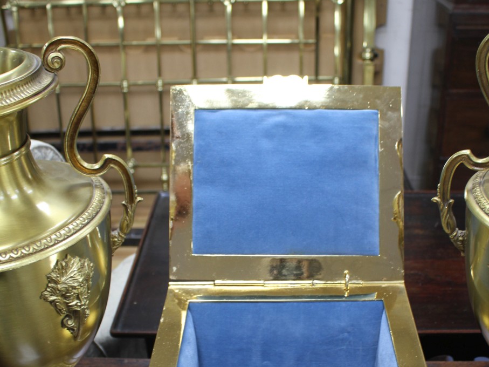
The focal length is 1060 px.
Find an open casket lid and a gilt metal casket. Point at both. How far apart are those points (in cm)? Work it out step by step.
Open casket lid: pixel (286, 183), depth ≈ 115.0 cm
Gilt metal casket: pixel (288, 320), depth ≈ 115.5 cm
Difference in the image plane ≈ 14.9 cm
Depth difference = 115.5 - 115.0 = 0.5 cm
Straight-line distance = √(difference in the image plane² + depth difference²) = √(14.9² + 0.5²) = 14.9 cm
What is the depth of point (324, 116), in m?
1.15
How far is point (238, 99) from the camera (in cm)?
115.0
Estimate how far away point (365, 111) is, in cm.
114.1
